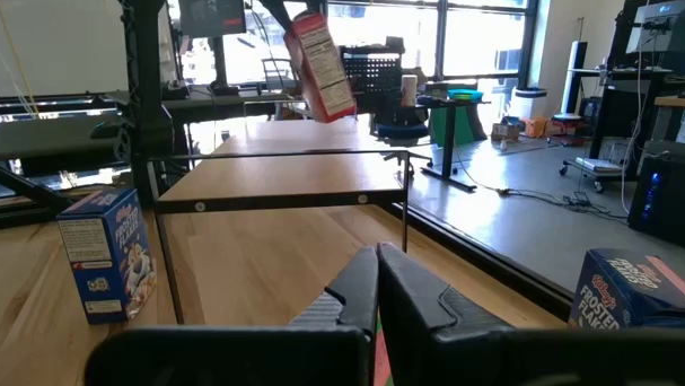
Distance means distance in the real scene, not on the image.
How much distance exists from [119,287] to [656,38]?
364.8cm

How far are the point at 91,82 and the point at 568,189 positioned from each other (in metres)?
4.036

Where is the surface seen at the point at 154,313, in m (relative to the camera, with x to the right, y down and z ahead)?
(-0.198, 0.126, 0.384)

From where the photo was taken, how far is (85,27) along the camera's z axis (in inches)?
110.50

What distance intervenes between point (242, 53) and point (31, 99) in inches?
66.38

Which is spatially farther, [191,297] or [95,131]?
[95,131]

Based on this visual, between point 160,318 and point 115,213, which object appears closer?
point 115,213

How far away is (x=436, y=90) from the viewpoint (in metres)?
2.877

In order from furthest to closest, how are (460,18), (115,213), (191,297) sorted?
1. (460,18)
2. (191,297)
3. (115,213)

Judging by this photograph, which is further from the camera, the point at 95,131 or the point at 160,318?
the point at 95,131

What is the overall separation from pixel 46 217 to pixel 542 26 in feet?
16.911

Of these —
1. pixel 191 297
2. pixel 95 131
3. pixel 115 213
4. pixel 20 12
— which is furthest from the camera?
pixel 20 12

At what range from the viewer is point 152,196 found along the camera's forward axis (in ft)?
2.139

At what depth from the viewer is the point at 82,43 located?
283.9cm

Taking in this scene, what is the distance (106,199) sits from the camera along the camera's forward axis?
1.186 ft

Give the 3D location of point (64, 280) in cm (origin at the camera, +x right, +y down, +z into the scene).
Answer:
(-33.9, 10.7, 44.5)

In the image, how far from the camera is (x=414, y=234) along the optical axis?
1.824 feet

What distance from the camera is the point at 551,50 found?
444.0cm

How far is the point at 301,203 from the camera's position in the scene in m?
0.291

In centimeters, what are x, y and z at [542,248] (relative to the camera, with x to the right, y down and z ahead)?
(121.3, 33.9, 221.0)

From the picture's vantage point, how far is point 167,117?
645 mm

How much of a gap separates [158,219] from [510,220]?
8.732 ft

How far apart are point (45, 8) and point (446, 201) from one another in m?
3.366
